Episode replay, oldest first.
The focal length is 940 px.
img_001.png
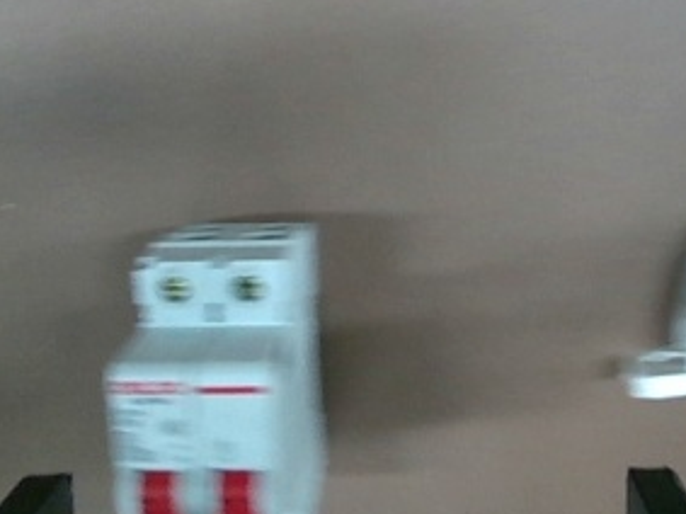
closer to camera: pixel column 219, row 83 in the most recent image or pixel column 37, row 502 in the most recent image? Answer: pixel column 37, row 502 in the most recent image
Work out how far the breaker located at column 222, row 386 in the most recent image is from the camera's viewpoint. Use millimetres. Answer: roughly 213 mm
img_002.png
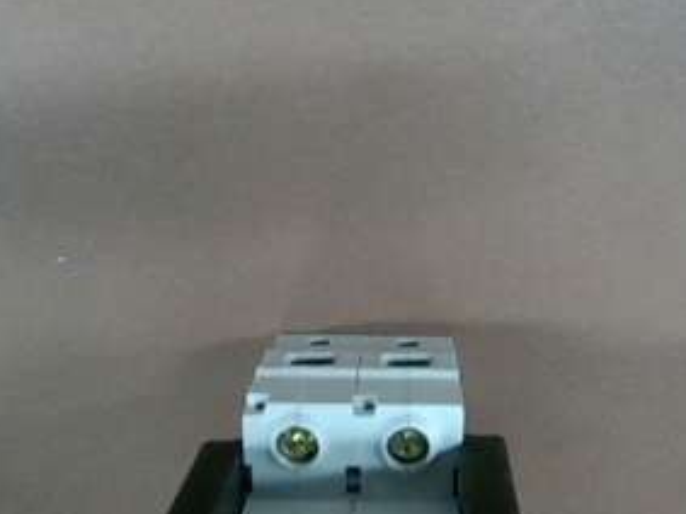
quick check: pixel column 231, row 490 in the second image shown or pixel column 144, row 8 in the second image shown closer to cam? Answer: pixel column 231, row 490 in the second image shown
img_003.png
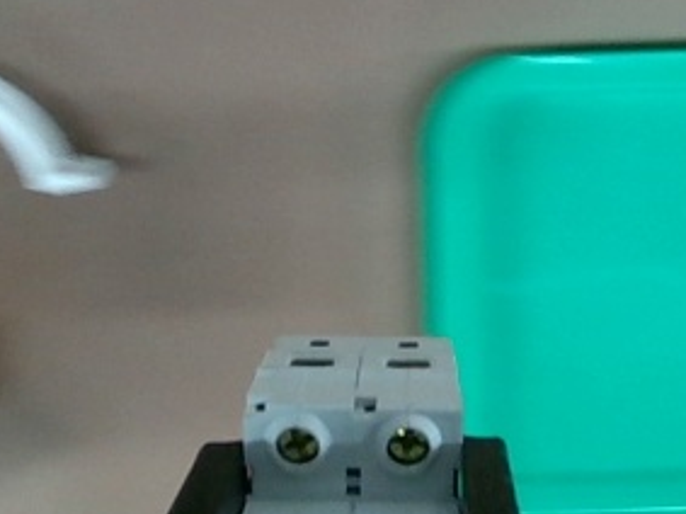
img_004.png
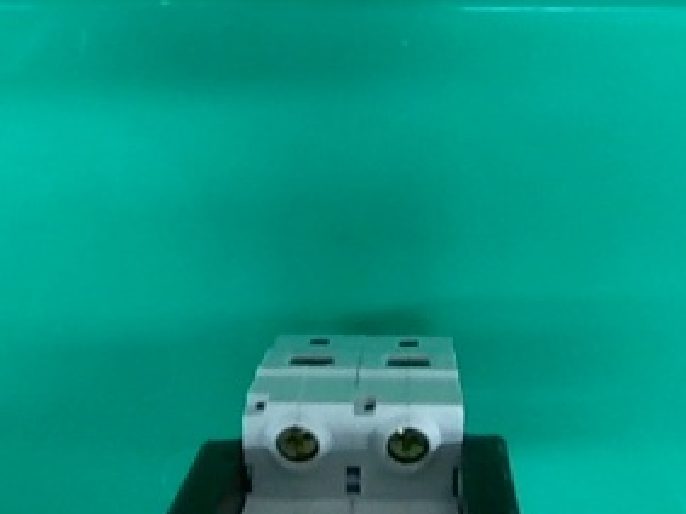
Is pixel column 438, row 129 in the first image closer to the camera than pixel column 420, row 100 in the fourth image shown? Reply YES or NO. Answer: NO
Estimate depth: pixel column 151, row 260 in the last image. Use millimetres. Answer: roughly 204 mm
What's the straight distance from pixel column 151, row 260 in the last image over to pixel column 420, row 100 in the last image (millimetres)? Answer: roughly 67 mm
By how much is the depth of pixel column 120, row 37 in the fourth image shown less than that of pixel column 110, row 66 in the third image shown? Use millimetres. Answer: 189 mm
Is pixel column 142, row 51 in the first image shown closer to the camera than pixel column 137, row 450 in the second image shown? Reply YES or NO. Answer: NO
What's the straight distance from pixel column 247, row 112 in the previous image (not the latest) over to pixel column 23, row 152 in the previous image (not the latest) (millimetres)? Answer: roughly 88 mm
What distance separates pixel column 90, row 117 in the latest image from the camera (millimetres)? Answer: roughly 193 mm
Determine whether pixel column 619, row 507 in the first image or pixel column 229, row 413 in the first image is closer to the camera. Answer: pixel column 229, row 413 in the first image
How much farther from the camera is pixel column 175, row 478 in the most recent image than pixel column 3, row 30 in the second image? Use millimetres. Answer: 39 mm
